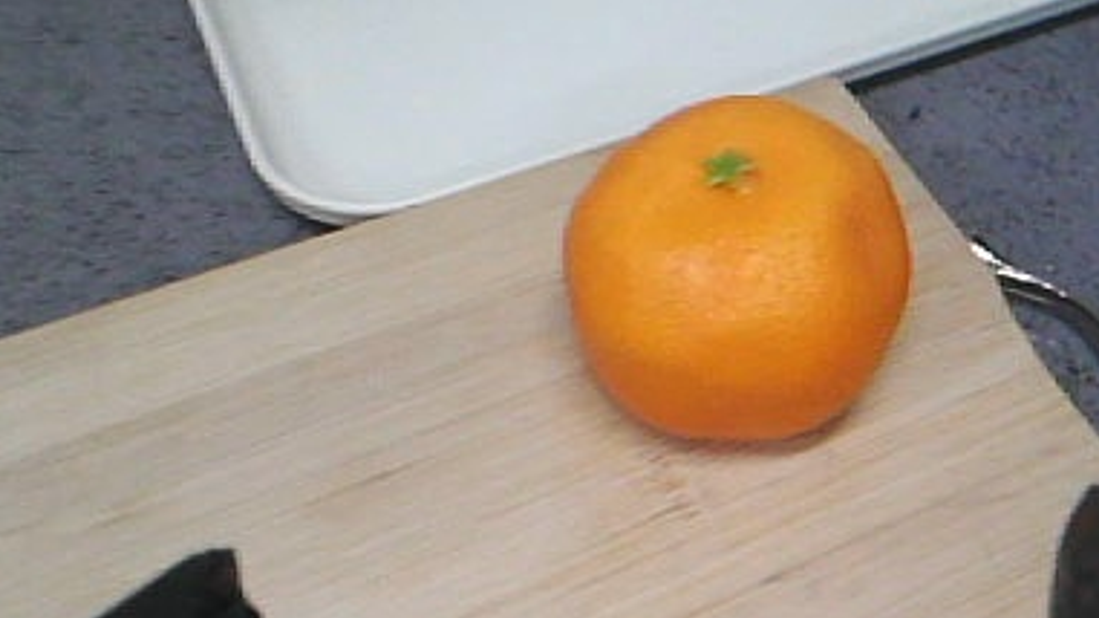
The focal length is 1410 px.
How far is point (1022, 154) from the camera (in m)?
0.385
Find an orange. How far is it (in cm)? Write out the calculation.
Pixel: (736, 261)
Endpoints: (566, 268), (910, 268)
Apparent size = 910 - 566 = 344 px
True size ≈ 7.0 cm
Distance = focal length · true size / apparent size = 1410 · 7.0 / 344 = 28.7 cm
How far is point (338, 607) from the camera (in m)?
0.282
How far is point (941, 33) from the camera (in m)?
0.392
